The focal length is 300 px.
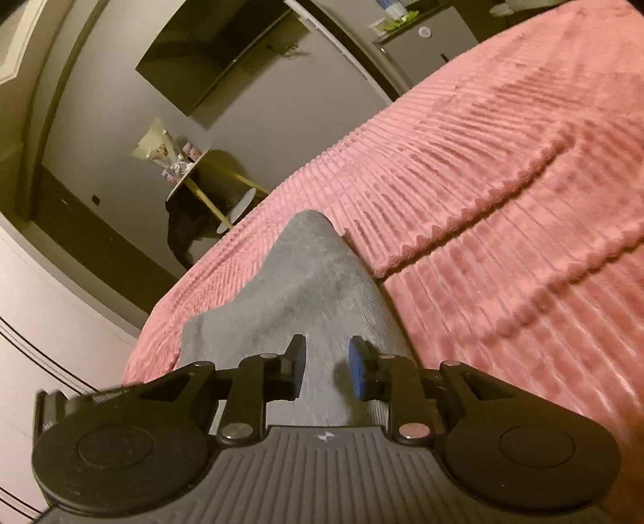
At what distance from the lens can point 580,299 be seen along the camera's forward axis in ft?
0.348

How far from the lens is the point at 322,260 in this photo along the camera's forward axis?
203 millimetres

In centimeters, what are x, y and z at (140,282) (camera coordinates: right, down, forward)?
(-182.8, 9.5, 256.8)

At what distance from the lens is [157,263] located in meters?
2.492

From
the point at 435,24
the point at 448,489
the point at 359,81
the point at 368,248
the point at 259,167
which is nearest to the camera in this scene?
the point at 448,489

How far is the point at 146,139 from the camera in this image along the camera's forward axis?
1.481 meters

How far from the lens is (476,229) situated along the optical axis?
0.189 meters

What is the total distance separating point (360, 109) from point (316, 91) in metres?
0.280

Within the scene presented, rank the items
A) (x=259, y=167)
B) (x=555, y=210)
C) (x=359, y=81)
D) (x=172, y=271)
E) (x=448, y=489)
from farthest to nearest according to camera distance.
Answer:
(x=172, y=271)
(x=259, y=167)
(x=359, y=81)
(x=555, y=210)
(x=448, y=489)

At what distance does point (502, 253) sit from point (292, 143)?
180.9 cm

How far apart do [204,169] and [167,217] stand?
63.8 centimetres

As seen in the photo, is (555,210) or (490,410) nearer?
(490,410)

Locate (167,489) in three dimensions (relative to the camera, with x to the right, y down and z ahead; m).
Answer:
(-0.027, 0.038, 0.037)

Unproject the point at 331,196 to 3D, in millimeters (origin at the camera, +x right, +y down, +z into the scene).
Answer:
(6, -96, 369)

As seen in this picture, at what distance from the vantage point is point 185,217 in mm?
1827

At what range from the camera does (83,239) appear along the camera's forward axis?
2248mm

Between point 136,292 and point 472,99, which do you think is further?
point 136,292

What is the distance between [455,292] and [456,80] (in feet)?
1.112

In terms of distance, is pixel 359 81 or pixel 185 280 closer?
pixel 185 280

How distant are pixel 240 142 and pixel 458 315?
1.915 meters

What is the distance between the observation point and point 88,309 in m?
1.254

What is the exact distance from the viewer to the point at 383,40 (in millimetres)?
1007

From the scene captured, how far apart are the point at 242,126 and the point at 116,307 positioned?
7.564 ft
